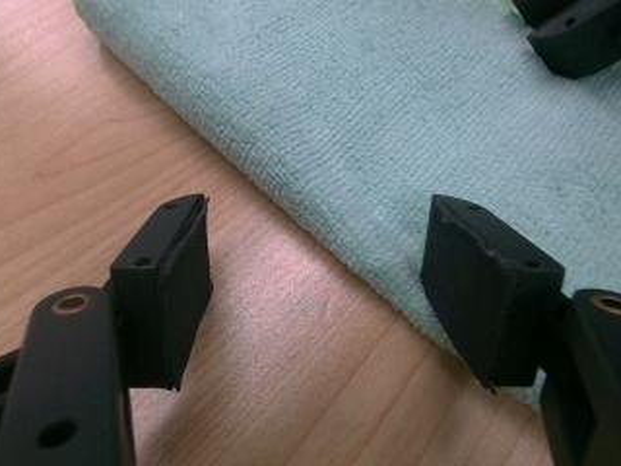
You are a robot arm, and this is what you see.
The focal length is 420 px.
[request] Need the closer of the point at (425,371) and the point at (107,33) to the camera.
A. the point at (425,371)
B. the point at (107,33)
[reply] A.
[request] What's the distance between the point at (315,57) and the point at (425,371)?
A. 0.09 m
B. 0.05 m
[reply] A.
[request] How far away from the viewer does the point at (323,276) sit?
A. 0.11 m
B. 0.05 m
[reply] A.
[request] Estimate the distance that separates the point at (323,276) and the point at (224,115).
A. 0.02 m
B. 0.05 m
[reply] B.
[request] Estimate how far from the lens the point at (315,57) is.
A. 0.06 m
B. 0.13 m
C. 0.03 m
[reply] B.
